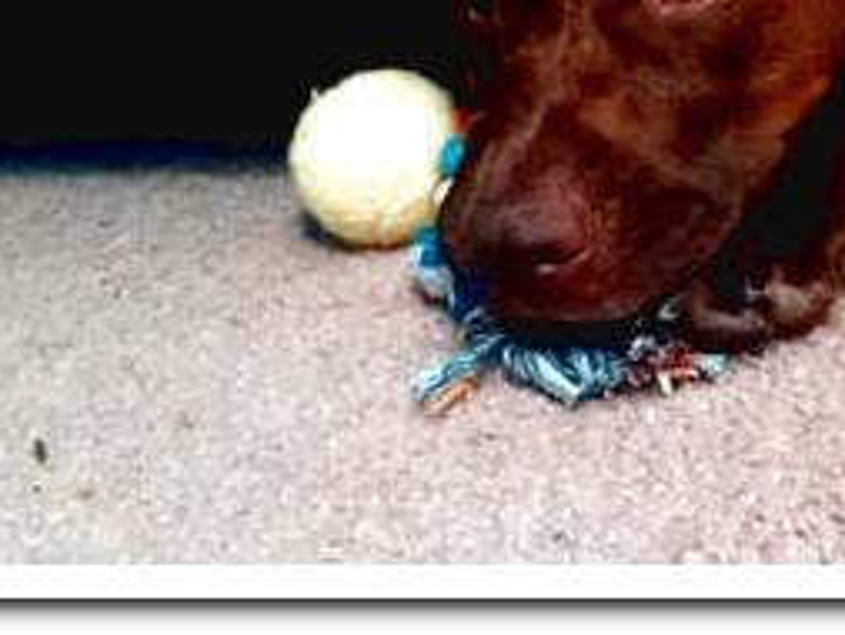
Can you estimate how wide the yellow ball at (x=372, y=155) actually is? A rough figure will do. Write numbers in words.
six centimetres

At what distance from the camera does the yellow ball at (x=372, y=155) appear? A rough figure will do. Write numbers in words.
eighty-three centimetres

